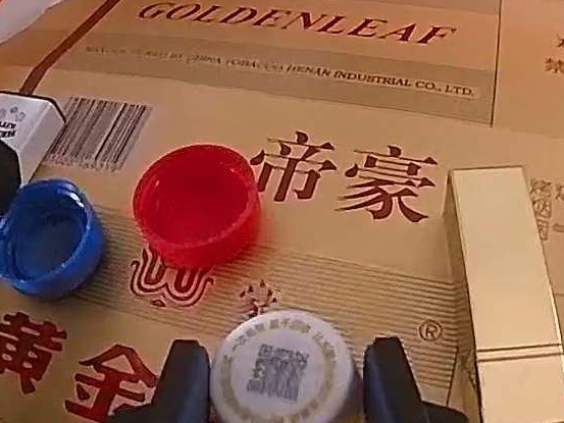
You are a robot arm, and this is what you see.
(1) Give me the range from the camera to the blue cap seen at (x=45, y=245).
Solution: ~15.4 centimetres
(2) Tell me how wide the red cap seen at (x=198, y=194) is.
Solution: ~3.0 centimetres
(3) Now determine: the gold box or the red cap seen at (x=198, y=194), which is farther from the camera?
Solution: The red cap
